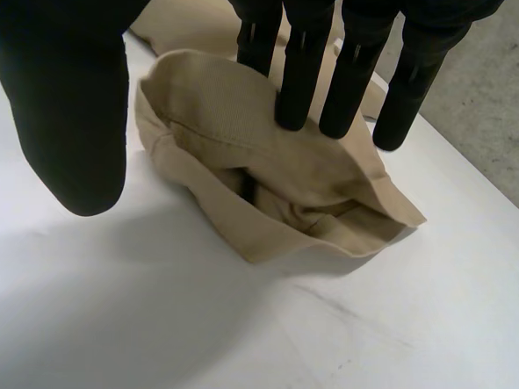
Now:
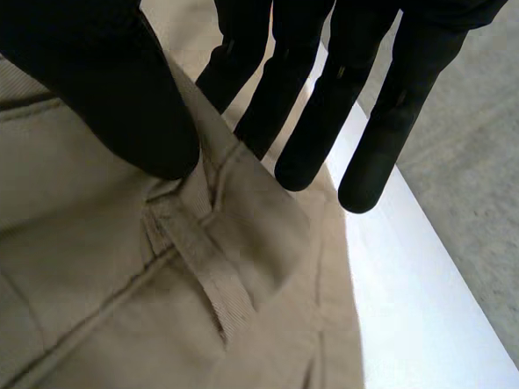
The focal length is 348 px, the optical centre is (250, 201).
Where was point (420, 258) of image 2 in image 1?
[425, 147]
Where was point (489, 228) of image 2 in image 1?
[477, 112]
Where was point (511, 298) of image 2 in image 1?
[506, 161]
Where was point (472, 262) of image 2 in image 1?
[470, 144]
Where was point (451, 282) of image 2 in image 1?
[455, 161]
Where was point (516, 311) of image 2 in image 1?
[512, 169]
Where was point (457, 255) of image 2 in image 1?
[457, 142]
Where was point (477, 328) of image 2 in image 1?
[483, 189]
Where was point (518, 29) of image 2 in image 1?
out of view
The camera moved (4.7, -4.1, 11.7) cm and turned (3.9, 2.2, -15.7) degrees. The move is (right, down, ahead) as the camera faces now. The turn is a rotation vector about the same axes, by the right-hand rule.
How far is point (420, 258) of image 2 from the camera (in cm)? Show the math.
In image 1: (425, 147)
Lens distortion: small
With the camera's turn undone = (425, 147) rotated by (-3.9, -2.2, 15.7) degrees = (413, 218)
Parallax in y = 218 − 258 = -40 px
Pixels from centre = 218 − 201 = 17 px
Depth = (focal length × move down − pixels from centre × move ahead) ÷ parallax = (348 × (-4.1) − 17 × 11.7) ÷ (-40) = (-1426.8 − 198.9) ÷ (-40) = -1625.7 ÷ (-40) = 40.6 cm
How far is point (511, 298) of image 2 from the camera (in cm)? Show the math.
In image 1: (506, 161)
Lens distortion: small
With the camera's turn undone = (506, 161) rotated by (-3.9, -2.2, 15.7) degrees = (484, 252)
Parallax in y = 252 − 298 = -46 px
Pixels from centre = 252 − 201 = 51 px
Depth = (focal length × move down − pixels from centre × move ahead) ÷ parallax = (348 × (-4.1) − 51 × 11.7) ÷ (-46) = (-1426.8 − 596.7) ÷ (-46) = -2023.5 ÷ (-46) = 44.0 cm
